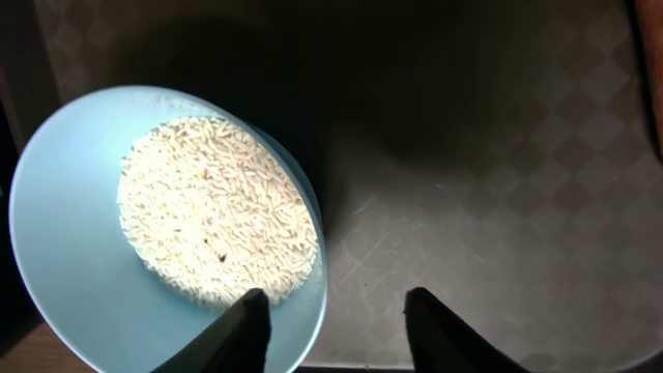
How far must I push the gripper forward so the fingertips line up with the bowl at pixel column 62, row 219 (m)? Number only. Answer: 0.044
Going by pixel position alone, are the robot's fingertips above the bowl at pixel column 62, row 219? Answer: no
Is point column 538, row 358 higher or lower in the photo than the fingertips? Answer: lower
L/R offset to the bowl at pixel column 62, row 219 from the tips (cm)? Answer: left 10.9
